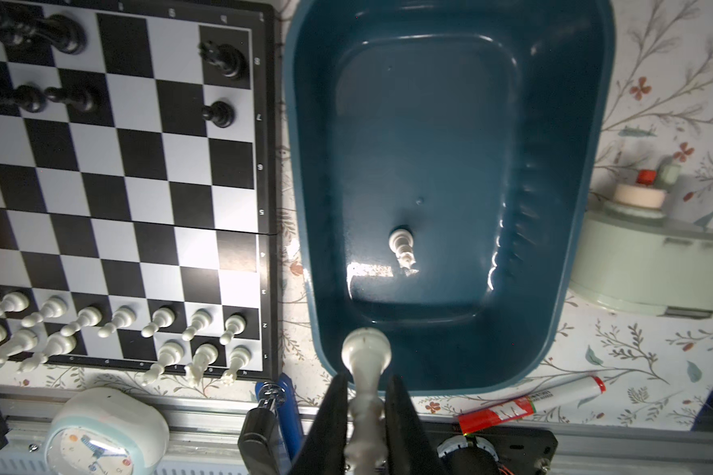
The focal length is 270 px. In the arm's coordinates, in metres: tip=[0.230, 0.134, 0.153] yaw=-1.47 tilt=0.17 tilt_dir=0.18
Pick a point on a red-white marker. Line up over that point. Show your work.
Red-white marker: at (532, 407)
Going straight down, the gripper lands at: (365, 390)
Offset right in the image: about 0.164 m
Offset up in the image: about -0.157 m
Image right, in the arm's axes = (cos(yaw), sin(yaw)) = (cos(-1.47), sin(-1.47)) = (0.101, -0.995)
Image up, in the arm's axes = (-sin(yaw), cos(yaw)) = (0.995, 0.101)
Move = offset right * image right + offset up * image up = 0.164 * (0.101, -0.995) + (-0.157) * (0.995, 0.101) = (-0.140, -0.179) m
Goal = tip + move = (0.230, 0.134) + (-0.140, -0.179) = (0.090, -0.045) m
Distance to move = sqrt((-0.140)^2 + (-0.179)^2) = 0.227 m
Lined up to begin with (within 0.02 m)? 0.227 >= 0.02, so no
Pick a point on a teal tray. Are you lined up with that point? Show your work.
Teal tray: at (435, 125)
Going straight down, the gripper lands at: (365, 390)
Offset right in the image: about 0.049 m
Offset up in the image: about 0.089 m
Image right, in the arm's axes = (cos(yaw), sin(yaw)) = (cos(-1.47), sin(-1.47)) = (0.101, -0.995)
Image up, in the arm's axes = (-sin(yaw), cos(yaw)) = (0.995, 0.101)
Move = offset right * image right + offset up * image up = 0.049 * (0.101, -0.995) + 0.089 * (0.995, 0.101) = (0.094, -0.040) m
Goal = tip + move = (0.230, 0.134) + (0.094, -0.040) = (0.324, 0.094) m
Distance to move = sqrt(0.094^2 + (-0.040)^2) = 0.102 m
Lined up (within 0.02 m)? 0.102 >= 0.02, so no
